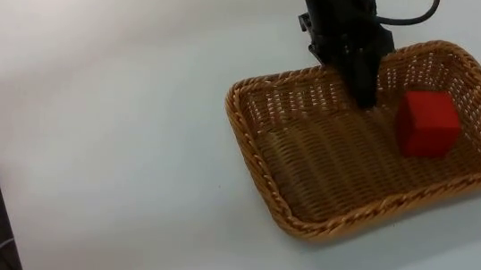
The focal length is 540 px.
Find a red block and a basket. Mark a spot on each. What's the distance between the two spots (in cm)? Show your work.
Red block: at (427, 126), depth ≈ 54.9 cm
Basket: at (331, 173), depth ≈ 56.7 cm
Difference in the image plane ≈ 10.7 cm
Depth difference = 56.7 - 54.9 = 1.8 cm
Total distance = √(difference in the image plane² + depth difference²) = √(10.7² + 1.8²) = 10.9 cm
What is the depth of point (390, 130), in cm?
61.3
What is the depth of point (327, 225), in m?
0.480
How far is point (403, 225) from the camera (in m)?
0.559
